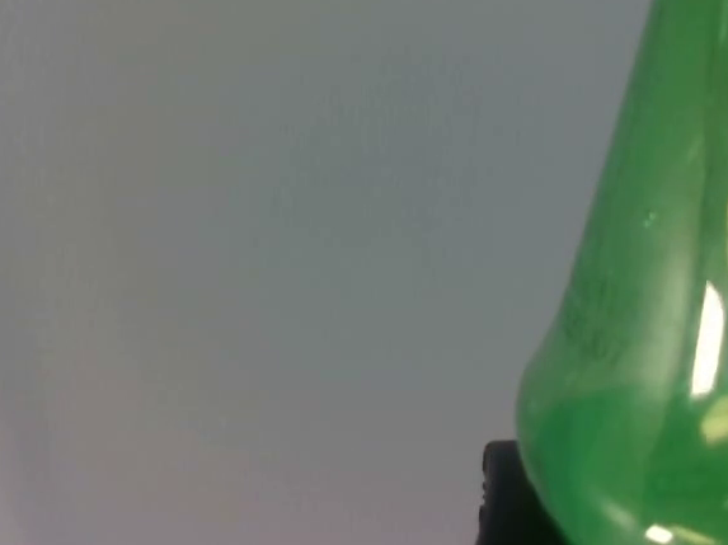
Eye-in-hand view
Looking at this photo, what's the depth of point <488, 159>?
Approx. 12.2 inches.
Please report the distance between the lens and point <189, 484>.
Approx. 13.9 inches.
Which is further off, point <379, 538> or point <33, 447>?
Point <379, 538>.
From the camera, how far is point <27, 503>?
Approx. 13.4 inches.
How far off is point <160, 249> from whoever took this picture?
Approx. 12.6 inches.
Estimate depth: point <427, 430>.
Approx. 14.4 inches.
